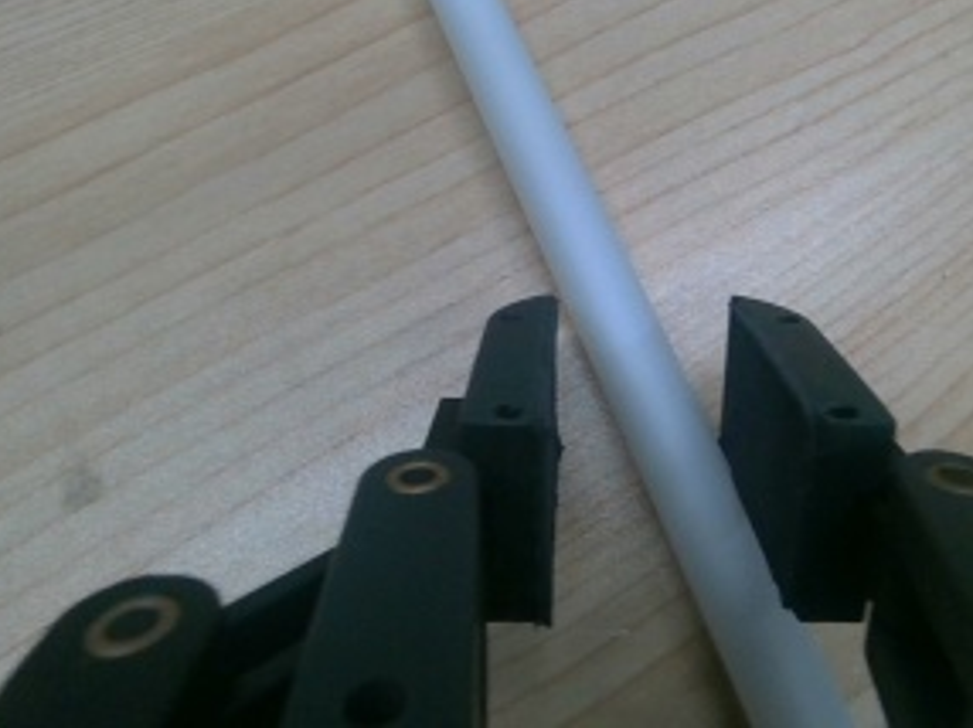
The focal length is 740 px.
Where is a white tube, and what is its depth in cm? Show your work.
Position in the image: (593, 277)
Edges: (581, 337), (652, 305)
Apparent size = sqrt((652 - 581)^2 + (337 - 305)^2) = 78 px
Physical size ≈ 1.2 cm
Depth = focal length * physical size / apparent size = 740 * 1.2 / 78 = 11.4 cm
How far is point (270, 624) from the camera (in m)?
0.064
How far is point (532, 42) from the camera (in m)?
0.137
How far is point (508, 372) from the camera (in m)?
0.081
